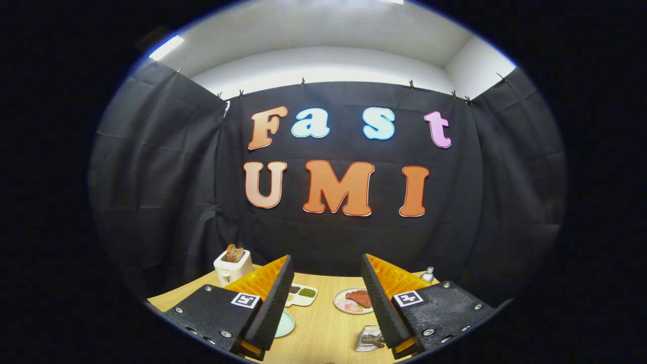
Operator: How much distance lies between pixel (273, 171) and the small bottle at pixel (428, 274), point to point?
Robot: ~936 millimetres
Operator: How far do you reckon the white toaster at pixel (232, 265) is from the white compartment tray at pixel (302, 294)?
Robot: ~312 millimetres
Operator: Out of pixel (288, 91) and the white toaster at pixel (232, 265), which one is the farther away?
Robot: pixel (288, 91)
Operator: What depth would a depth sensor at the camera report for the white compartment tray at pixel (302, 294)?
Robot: ~541 millimetres
